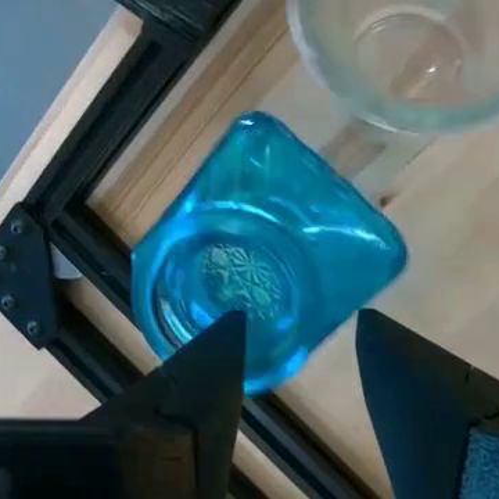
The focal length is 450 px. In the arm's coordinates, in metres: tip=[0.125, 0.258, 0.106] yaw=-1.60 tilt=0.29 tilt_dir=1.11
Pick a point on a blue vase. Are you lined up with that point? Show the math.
Blue vase: at (264, 269)
Where the gripper would land: (319, 307)
Offset right in the picture ≈ -0.015 m
Offset up in the picture ≈ 0.011 m
Picture right, in the arm's axes = (cos(yaw), sin(yaw)) = (cos(-1.60), sin(-1.60)) = (-0.029, -1.000)
Picture up, in the arm's axes = (-sin(yaw), cos(yaw)) = (1.000, -0.029)
Move = offset right × picture right + offset up × picture up = -0.015 × (-0.029, -1.000) + 0.011 × (1.000, -0.029) = (0.011, 0.015) m
New position = tip + move = (0.125, 0.258) + (0.011, 0.015) = (0.136, 0.273) m
Length of the move = √(0.011² + 0.015²) = 0.019 m
Lined up (within 0.02 m)? 0.019 < 0.02, so yes
